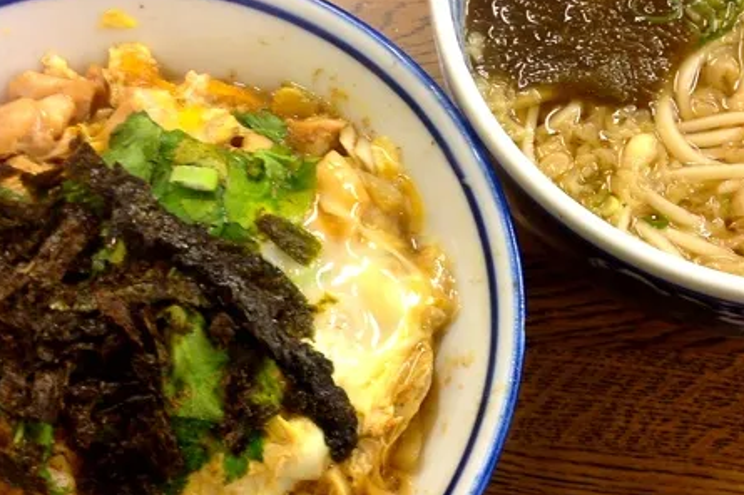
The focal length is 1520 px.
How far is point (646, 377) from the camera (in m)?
0.366
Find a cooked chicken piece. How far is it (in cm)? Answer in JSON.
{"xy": [19, 129], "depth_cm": 33.8}
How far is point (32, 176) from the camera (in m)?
0.327
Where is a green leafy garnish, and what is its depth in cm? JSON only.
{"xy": [214, 178], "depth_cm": 32.6}
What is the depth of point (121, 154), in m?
0.329
